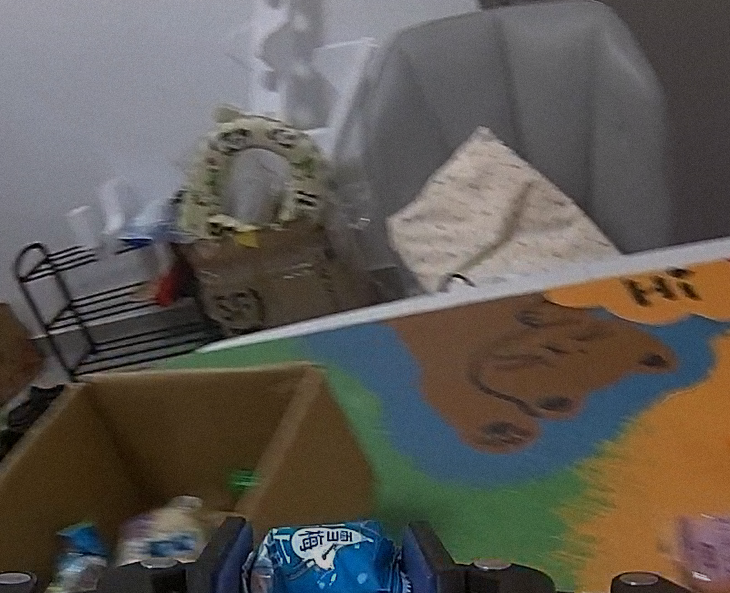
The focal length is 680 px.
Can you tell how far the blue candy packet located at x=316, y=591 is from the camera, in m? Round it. 0.1
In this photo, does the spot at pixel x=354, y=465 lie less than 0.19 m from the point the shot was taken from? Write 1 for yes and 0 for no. 0
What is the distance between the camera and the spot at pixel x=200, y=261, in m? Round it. 1.9
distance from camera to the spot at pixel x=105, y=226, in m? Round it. 2.0
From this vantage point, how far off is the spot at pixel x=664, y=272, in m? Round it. 0.5
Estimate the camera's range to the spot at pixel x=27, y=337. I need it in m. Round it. 2.4
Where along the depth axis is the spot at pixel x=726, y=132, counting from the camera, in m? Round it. 1.8
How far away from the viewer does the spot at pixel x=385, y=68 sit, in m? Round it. 1.1
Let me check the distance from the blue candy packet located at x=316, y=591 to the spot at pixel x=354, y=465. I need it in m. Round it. 0.2
